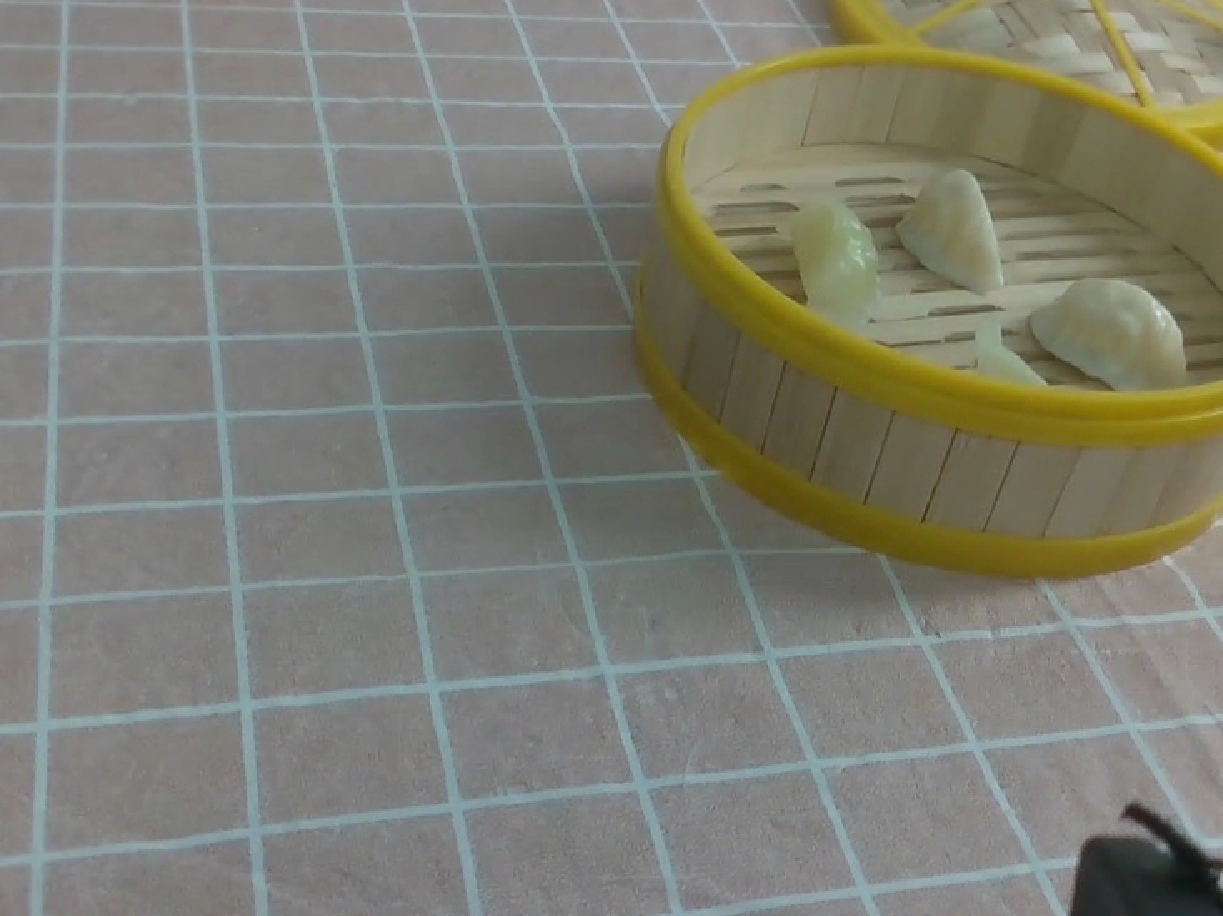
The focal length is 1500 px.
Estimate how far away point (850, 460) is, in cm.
45.0
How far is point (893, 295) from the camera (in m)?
0.523
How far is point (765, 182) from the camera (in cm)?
55.4
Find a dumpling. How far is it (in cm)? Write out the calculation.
Pixel: (1105, 328)
Endpoints: (1054, 299), (1187, 370)
Span in the image = √((1187 − 1054)² + (370 − 299)²) = 151 px
Physical span ≈ 4.8 cm
Depth = focal length × physical span / span in the image = 1500 × 4.8 / 151 = 47.7 cm
